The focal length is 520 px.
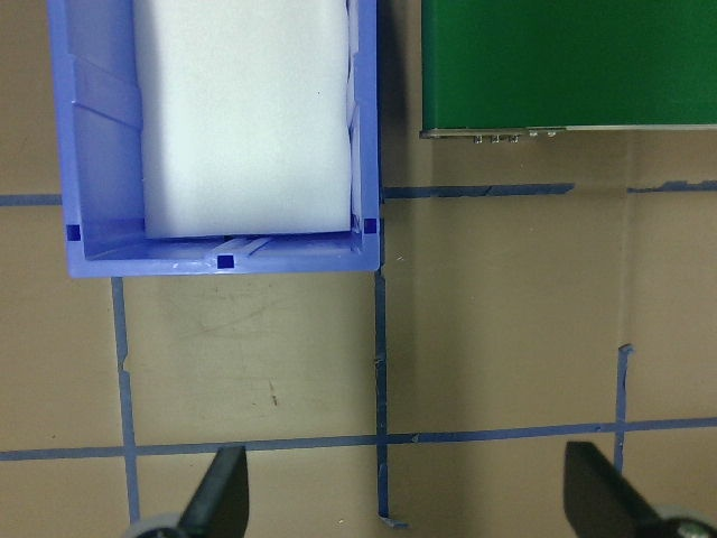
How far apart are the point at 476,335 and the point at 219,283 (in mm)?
248

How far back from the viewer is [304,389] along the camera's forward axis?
0.496 metres

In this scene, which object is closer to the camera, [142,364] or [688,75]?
[688,75]

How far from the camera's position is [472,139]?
0.447 metres

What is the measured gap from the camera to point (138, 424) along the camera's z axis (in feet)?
1.616

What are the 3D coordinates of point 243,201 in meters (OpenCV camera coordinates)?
(-0.100, -0.058, 0.437)

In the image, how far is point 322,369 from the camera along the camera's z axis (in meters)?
0.494

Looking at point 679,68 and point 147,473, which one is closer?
point 679,68

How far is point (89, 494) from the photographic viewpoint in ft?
1.638

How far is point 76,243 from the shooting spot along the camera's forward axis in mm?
332

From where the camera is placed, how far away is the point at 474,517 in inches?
20.55

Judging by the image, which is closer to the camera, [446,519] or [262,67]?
[262,67]

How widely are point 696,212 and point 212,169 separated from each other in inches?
17.64

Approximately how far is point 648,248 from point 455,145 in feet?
0.693

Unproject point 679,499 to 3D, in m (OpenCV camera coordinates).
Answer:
(0.326, 0.237, 0.531)

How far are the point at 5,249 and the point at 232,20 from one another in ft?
0.942

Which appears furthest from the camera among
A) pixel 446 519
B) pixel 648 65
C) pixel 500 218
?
pixel 446 519

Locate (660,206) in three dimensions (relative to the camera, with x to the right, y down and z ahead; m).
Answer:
(0.282, -0.060, 0.490)

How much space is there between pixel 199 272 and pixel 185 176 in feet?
0.425

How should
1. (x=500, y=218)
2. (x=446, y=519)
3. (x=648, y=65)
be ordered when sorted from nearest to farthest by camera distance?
(x=648, y=65) < (x=500, y=218) < (x=446, y=519)

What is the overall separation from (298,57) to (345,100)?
0.051 m

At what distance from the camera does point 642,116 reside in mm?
408

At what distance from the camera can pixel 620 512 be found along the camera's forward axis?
0.361ft
